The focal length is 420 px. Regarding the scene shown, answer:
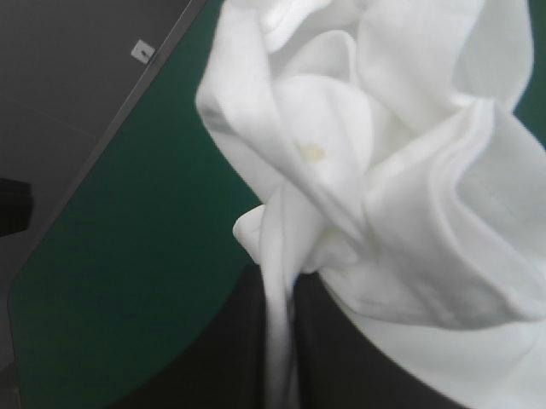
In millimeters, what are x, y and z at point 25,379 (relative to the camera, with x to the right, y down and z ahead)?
(-290, 229, 499)

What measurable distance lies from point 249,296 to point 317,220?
0.03 meters

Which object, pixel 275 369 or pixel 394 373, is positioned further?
pixel 275 369

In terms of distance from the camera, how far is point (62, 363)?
0.46 metres

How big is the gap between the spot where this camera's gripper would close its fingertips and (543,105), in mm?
219

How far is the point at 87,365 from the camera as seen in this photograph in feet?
1.42

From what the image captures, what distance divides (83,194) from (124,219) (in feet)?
0.40

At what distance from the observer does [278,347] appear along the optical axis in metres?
0.10

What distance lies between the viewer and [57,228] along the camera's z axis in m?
0.58

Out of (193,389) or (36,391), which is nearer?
(193,389)

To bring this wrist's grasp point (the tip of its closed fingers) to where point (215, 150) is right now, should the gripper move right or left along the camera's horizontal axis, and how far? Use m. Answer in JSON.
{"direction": "left", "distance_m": 0.058}

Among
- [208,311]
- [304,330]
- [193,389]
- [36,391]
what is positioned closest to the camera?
[193,389]

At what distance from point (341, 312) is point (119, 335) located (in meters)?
0.38

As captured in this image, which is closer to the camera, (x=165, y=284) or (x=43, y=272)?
(x=165, y=284)

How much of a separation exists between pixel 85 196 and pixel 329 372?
55.6 cm

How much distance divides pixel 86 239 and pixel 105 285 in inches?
3.43

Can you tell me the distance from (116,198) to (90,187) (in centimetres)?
7.2

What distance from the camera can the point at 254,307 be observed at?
0.304 ft

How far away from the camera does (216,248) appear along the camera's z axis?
0.38 m

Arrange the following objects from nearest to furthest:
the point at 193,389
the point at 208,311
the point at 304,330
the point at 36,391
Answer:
the point at 193,389 → the point at 304,330 → the point at 208,311 → the point at 36,391

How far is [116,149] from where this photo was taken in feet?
1.82

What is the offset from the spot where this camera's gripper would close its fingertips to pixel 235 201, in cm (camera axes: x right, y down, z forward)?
(-3.4, -1.7, 25.8)

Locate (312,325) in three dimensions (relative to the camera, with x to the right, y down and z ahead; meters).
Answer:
(0.008, 0.029, 0.086)

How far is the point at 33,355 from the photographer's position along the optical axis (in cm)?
50.5

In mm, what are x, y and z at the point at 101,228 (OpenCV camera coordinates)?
(-204, 53, 509)

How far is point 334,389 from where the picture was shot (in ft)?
0.21

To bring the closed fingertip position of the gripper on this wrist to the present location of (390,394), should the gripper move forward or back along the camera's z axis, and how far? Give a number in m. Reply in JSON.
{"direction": "back", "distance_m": 0.060}
